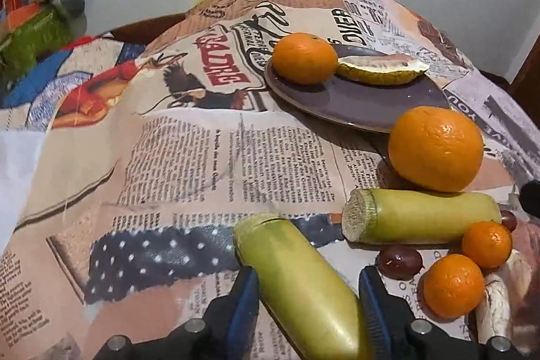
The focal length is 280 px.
How long would a straight line from the longer green fruit @ (376, 215) to the long pale green fruit @ (314, 306) be in mm? Just the number.
68
quick check: the long pale green fruit @ (314, 306) or the longer green fruit @ (376, 215) closer to cam?
long pale green fruit
How far is the newspaper-print cloth @ (174, 144) from where the picture was taken in mm? Just the number.
181
How wide should I open the fingers to get around the longer green fruit @ (376, 215) in mm? Just the number.
32
